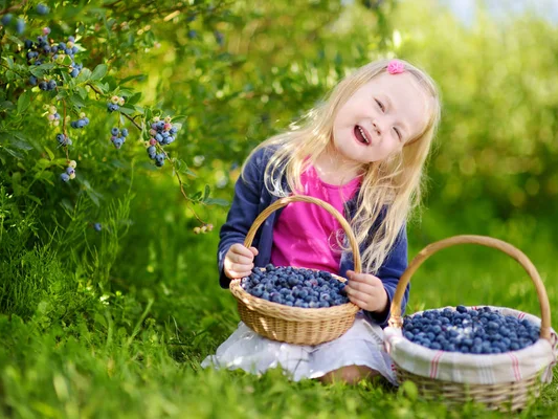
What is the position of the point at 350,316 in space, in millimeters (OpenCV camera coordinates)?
(231, 349, 2356)

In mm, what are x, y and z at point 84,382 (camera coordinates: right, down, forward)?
(-503, 447, 1875)

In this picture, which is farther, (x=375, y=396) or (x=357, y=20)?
(x=357, y=20)

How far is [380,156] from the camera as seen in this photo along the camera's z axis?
2605mm

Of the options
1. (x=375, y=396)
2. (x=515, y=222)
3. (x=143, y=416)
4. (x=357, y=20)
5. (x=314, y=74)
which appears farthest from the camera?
(x=515, y=222)

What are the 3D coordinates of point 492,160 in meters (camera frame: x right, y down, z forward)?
(1.75, -0.40, 5.95)

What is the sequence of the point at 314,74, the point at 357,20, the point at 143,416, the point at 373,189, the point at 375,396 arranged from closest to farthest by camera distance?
the point at 143,416 → the point at 375,396 → the point at 373,189 → the point at 314,74 → the point at 357,20

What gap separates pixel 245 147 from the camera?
335 cm

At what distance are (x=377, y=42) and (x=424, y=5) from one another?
2.71 metres

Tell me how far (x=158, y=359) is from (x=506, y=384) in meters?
1.07

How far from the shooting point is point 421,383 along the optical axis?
84.1 inches

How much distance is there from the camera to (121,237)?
2889 mm

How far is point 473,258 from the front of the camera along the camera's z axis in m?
5.31

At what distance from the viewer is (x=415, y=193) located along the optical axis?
2.88m

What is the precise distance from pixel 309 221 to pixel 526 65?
3784mm

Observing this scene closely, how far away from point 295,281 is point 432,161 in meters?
3.63

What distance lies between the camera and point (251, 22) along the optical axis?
4.33 m

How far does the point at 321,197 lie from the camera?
267 cm

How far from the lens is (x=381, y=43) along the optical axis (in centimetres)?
354

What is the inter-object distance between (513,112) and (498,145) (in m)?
0.29

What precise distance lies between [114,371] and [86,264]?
76cm

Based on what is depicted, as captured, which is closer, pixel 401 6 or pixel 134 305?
pixel 134 305
